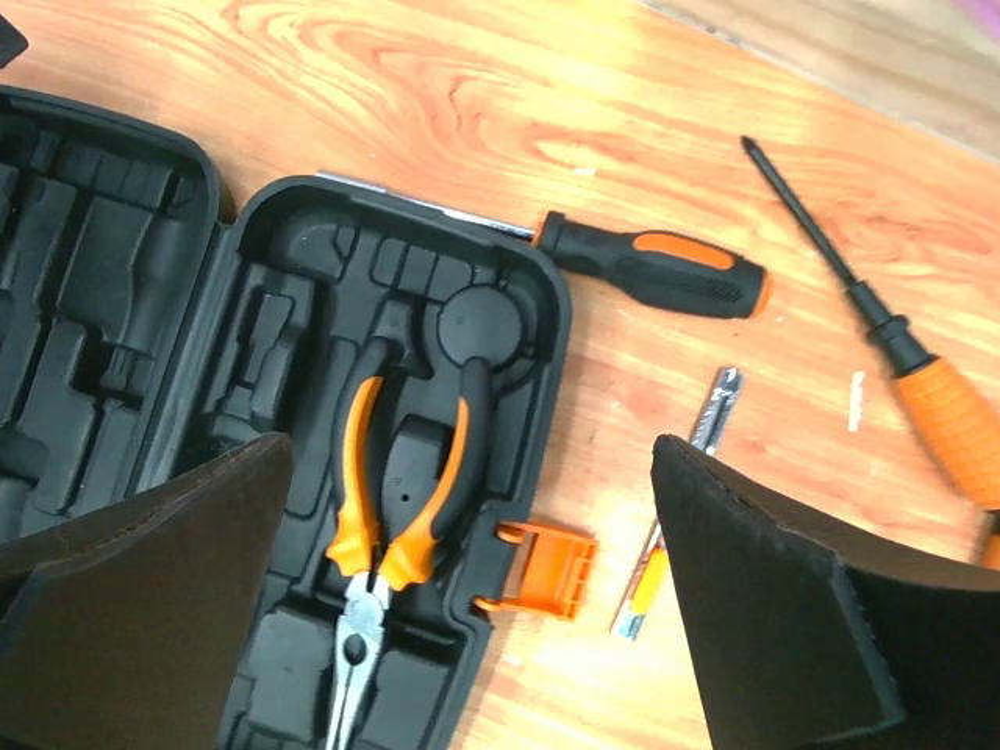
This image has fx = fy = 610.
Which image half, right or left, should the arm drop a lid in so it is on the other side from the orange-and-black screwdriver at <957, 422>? Left.
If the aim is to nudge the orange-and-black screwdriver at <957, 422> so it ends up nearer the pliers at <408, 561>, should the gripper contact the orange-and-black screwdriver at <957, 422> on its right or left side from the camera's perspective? Right.
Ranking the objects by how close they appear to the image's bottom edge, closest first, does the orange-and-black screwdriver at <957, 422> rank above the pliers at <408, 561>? No.
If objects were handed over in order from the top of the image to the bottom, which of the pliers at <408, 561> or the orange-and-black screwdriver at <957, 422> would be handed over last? The pliers.
